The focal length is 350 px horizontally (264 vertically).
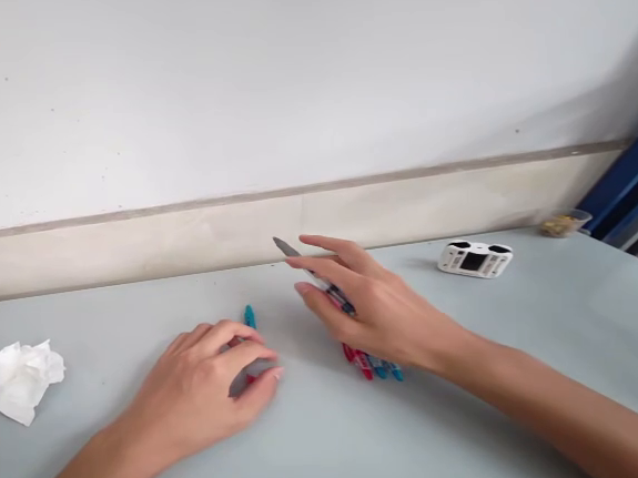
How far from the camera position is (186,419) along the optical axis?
23.8cm

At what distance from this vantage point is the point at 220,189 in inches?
16.38

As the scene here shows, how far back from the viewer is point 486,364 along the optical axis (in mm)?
306

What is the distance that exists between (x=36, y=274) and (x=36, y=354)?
0.16 metres

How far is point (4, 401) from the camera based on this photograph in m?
0.24

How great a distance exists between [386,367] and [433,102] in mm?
354

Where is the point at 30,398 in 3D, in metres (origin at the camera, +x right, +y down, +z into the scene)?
(-0.249, 0.200, 0.247)

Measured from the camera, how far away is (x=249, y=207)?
1.469 feet

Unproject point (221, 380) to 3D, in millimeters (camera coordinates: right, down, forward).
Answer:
(-67, 143, 260)

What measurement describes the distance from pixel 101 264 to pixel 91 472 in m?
0.30

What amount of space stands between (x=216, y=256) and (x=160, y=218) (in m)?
0.10

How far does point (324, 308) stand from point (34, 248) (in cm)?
35.4

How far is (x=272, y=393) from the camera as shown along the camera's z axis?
12.49 inches

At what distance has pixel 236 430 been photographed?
0.27m

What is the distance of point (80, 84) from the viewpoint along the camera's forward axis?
280 millimetres

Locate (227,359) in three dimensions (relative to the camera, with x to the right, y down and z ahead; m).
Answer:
(-0.067, 0.130, 0.279)

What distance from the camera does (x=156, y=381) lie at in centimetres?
26.1

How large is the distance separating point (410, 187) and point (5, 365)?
20.91 inches
